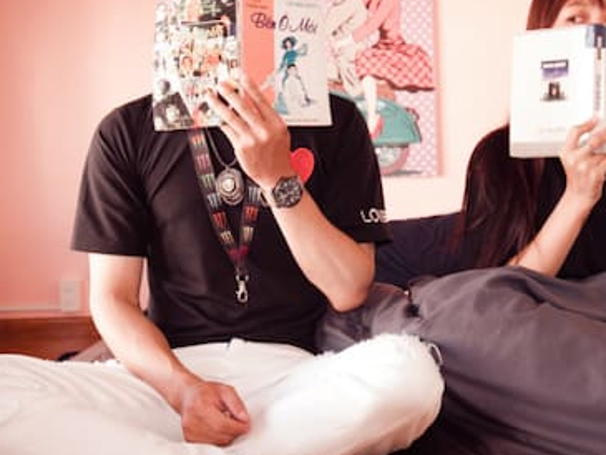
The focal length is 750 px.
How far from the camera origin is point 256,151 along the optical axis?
104 centimetres

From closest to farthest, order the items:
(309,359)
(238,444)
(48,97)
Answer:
(238,444) → (309,359) → (48,97)

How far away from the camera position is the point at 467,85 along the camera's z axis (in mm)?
3171

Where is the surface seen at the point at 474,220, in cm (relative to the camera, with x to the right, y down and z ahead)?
(30, -1, 128)

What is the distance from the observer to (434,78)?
3.16 m

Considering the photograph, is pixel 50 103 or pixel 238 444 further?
pixel 50 103

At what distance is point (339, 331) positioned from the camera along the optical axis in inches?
46.4

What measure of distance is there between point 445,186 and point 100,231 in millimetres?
2219

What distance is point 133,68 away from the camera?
3250mm

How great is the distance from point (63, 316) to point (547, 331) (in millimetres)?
2676

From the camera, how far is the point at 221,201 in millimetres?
1180

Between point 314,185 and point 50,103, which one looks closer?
point 314,185

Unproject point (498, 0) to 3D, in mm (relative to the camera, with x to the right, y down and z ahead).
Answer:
(839, -972, 3138)

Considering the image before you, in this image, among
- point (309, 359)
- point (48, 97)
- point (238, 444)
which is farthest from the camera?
point (48, 97)

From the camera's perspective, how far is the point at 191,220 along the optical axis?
1188 millimetres

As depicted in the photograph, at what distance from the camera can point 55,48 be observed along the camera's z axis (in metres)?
3.25

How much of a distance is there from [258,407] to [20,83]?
2.63 metres

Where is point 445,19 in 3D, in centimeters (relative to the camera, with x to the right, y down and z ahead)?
(61, -89, 316)

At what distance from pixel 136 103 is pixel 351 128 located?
1.16ft

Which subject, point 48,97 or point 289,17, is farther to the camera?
point 48,97

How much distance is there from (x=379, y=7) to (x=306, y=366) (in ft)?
7.84

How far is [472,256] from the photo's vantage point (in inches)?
50.9

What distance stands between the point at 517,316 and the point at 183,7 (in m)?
0.62
